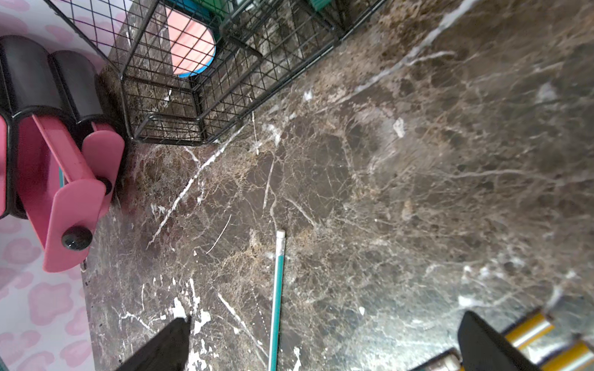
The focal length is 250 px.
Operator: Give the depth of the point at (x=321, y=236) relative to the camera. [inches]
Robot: 7.7 in
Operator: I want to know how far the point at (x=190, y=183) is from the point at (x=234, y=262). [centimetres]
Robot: 11.1 cm
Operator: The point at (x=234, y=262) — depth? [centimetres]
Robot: 26.6 cm
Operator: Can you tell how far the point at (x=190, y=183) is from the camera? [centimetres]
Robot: 31.4 cm
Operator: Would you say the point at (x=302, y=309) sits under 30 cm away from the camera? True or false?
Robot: true
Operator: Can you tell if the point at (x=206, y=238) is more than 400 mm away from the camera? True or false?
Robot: false
